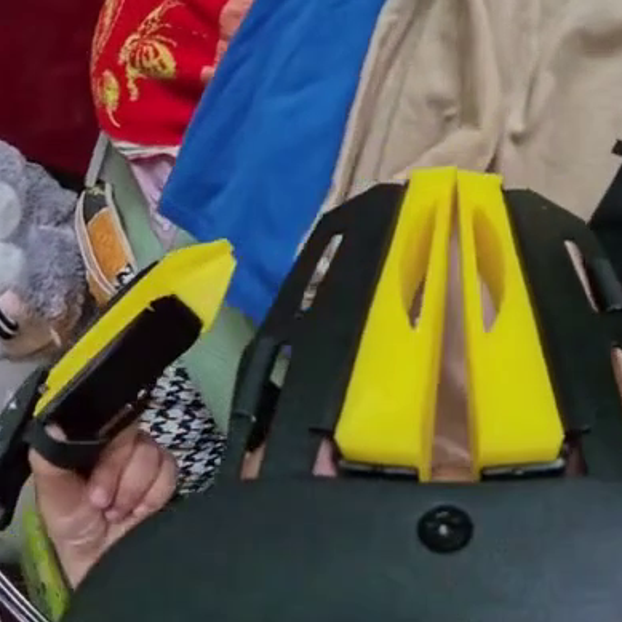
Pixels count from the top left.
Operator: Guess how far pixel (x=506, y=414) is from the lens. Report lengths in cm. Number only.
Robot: 6.4
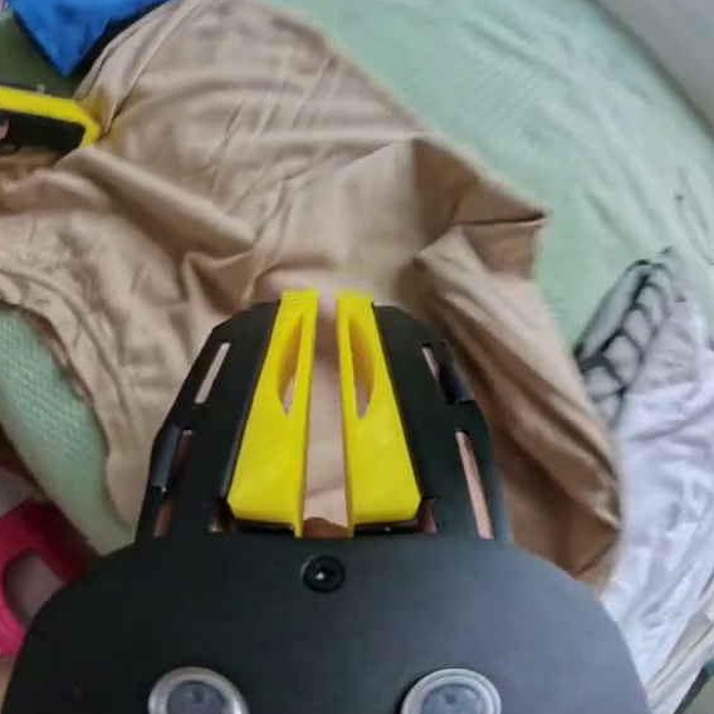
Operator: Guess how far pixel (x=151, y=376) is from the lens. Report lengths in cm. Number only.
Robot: 16.1
